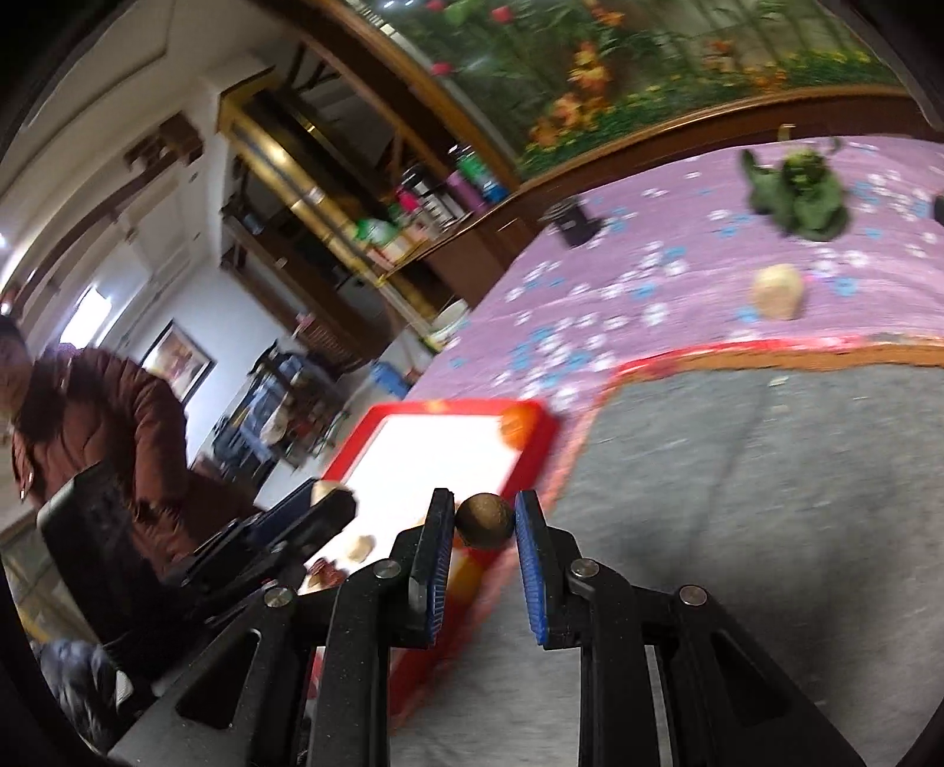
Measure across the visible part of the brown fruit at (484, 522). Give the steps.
True span ~ 2.1 cm
Edge pixels: (484, 492), (484, 550)
Span in the image = 550 - 492 = 58 px
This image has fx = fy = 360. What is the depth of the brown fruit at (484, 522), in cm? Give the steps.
Depth = focal length * true span / span in the image = 360 * 2.1 / 58 = 13.0 cm
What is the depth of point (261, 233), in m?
3.018
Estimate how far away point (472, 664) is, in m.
0.170
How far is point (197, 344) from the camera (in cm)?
385.1
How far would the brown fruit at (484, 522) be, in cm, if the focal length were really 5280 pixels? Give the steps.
Depth = focal length * true span / span in the image = 5280 * 2.1 / 58 = 191.2 cm
